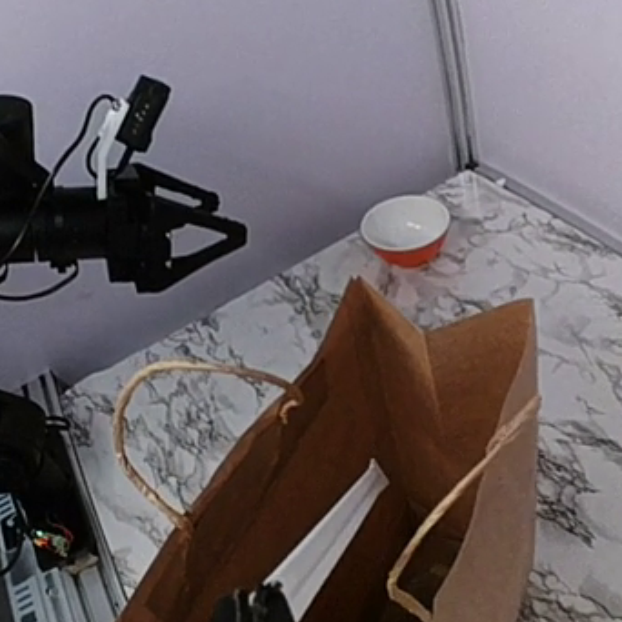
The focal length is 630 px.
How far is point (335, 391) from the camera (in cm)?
34.1
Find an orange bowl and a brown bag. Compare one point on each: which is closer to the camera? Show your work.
Orange bowl: pixel (417, 215), depth ≈ 82.0 cm
Brown bag: pixel (430, 404), depth ≈ 34.0 cm
Depths: 34.0 < 82.0
Closer to the camera: brown bag
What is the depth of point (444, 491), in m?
0.398
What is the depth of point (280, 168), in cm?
86.3
